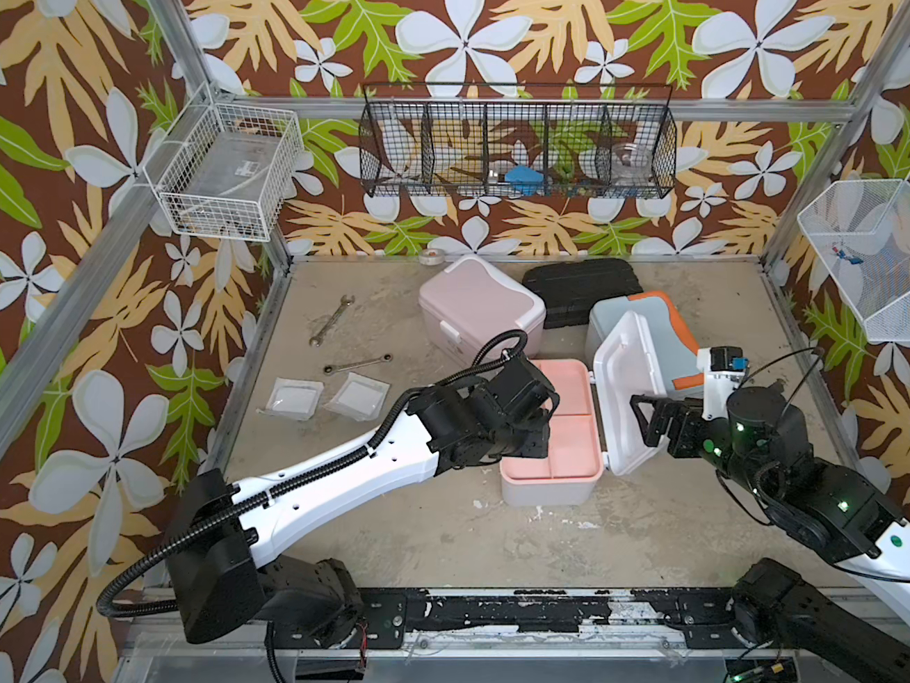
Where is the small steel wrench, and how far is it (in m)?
(328, 371), 1.037 m
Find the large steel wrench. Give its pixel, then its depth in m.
(314, 341), 1.083 m
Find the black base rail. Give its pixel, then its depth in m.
(384, 617), 0.760 m
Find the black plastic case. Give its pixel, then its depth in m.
(566, 301), 0.982 m
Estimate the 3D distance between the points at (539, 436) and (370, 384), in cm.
46.0
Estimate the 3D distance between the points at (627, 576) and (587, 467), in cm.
18.3
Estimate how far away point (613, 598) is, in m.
0.79
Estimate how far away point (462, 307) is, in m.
0.94
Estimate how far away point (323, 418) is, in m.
0.97
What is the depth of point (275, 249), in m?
1.23
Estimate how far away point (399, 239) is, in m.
1.24
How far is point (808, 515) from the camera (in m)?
0.49
